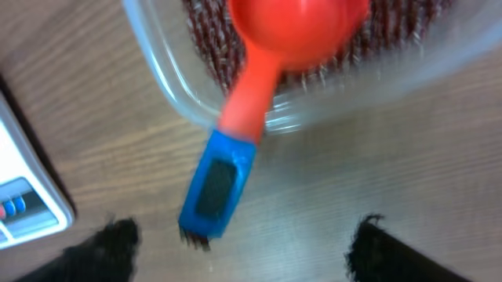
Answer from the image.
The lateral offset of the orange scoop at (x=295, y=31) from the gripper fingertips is 2.3 cm right.
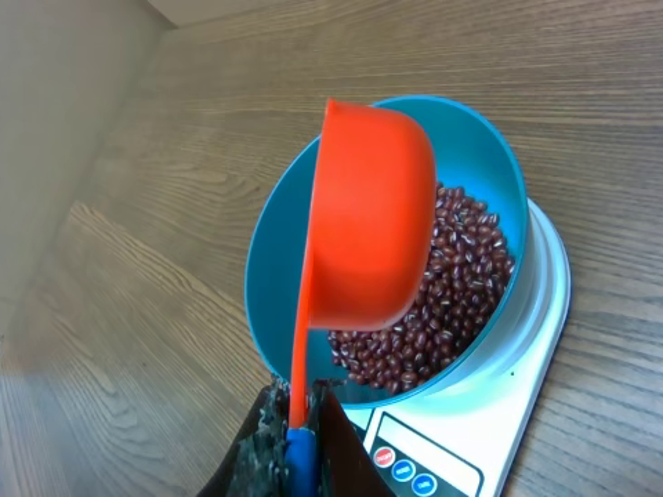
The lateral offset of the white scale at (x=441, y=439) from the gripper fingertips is 7.2 cm right.
